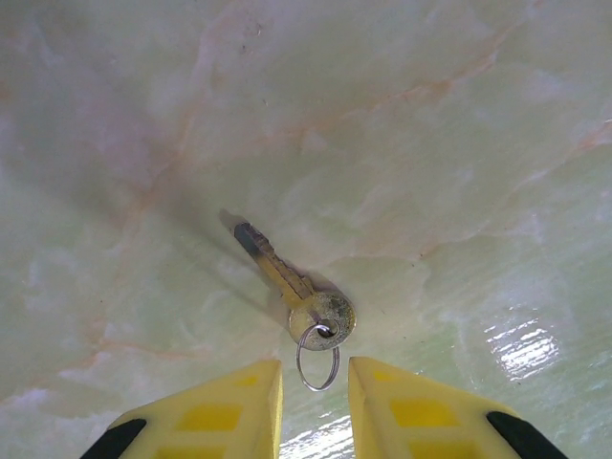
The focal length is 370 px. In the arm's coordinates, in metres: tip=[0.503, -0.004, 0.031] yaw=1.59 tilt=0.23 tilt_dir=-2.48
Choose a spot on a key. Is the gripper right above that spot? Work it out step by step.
Key: at (287, 282)
Where the gripper would land: (322, 342)
Gap right in the image ~ -0.010 m
Gap up in the image ~ 0.018 m
Image right, in the arm's axes = (cos(yaw), sin(yaw)) = (cos(1.59), sin(1.59)) = (-0.019, 1.000)
Image up, in the arm's axes = (-sin(yaw), cos(yaw)) = (-1.000, -0.019)
Move = gap right * image right + gap up * image up = -0.010 * (-0.019, 1.000) + 0.018 * (-1.000, -0.019) = (-0.018, -0.010) m
Target = tip + move = (0.503, -0.004) + (-0.018, -0.010) = (0.485, -0.014) m
Length of the move = sqrt((-0.018)**2 + (-0.010)**2) = 0.021 m
Lined up (within 0.02 m)? 0.021 >= 0.02, so no
